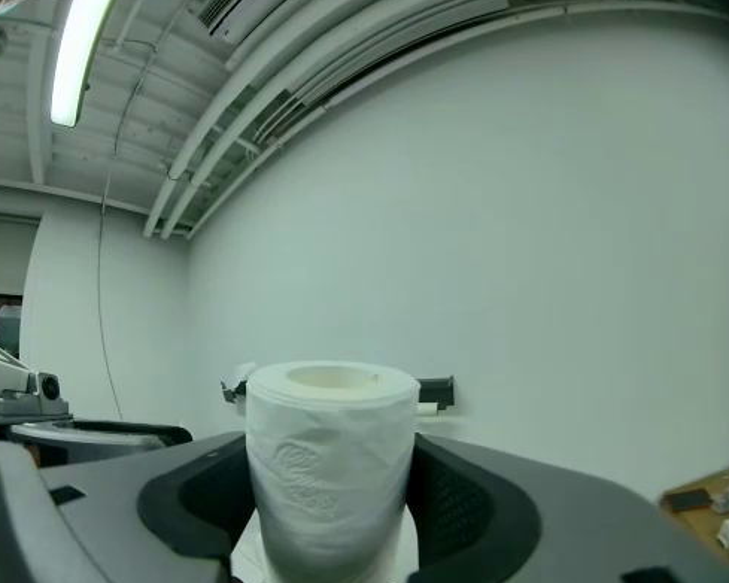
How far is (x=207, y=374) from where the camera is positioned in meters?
1.540

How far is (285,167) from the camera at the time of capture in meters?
1.383

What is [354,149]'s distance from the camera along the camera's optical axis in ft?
3.589

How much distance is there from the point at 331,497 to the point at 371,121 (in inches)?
55.27

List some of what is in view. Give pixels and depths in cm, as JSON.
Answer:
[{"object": "black wall holder", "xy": [436, 392], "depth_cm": 67.7}, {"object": "roll", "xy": [330, 483], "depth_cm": 5.8}]

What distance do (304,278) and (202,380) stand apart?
1.510 metres

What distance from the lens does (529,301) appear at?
0.625 m

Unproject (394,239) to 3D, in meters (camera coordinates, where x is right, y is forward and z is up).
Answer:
(0.119, 0.893, 0.207)

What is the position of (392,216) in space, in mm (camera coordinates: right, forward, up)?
(118, 915, 305)

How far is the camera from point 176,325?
6.055 feet

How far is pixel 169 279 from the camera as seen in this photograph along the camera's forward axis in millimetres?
1919

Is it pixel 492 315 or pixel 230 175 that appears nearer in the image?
pixel 492 315

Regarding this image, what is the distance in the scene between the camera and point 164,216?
195.2cm

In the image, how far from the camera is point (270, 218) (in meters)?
1.358

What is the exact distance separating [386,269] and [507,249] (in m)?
0.432

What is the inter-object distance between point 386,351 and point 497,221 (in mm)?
600

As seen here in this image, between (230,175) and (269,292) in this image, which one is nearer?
(269,292)

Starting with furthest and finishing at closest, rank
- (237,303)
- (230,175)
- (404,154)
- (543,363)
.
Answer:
(230,175) > (237,303) > (404,154) > (543,363)
